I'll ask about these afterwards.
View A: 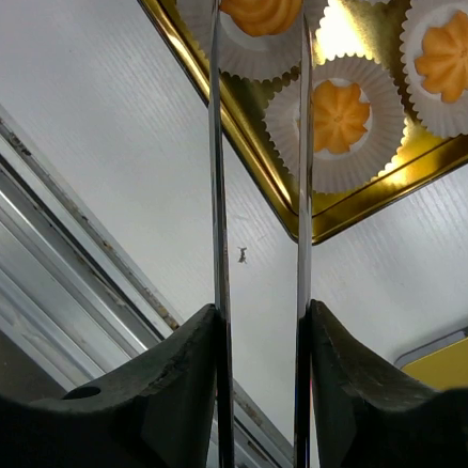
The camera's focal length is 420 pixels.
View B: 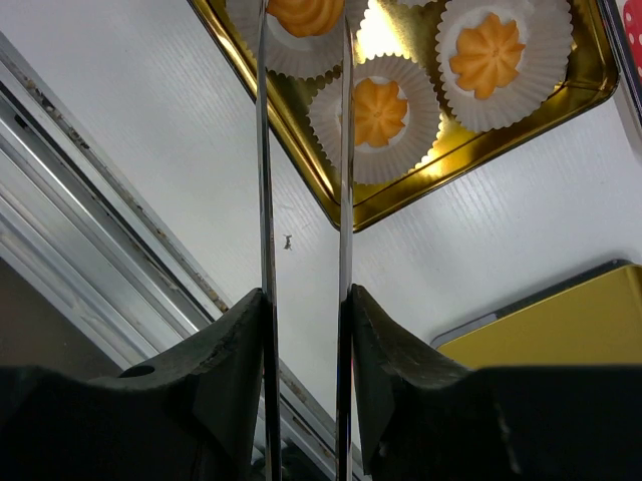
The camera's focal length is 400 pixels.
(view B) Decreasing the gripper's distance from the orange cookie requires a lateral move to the right.
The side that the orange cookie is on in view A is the right.
